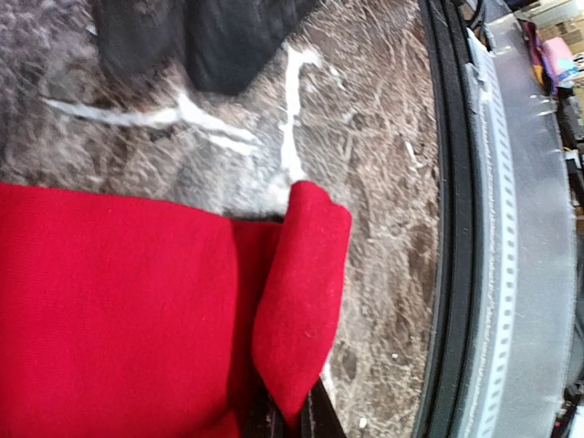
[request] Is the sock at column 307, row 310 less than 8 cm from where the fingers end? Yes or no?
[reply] Yes
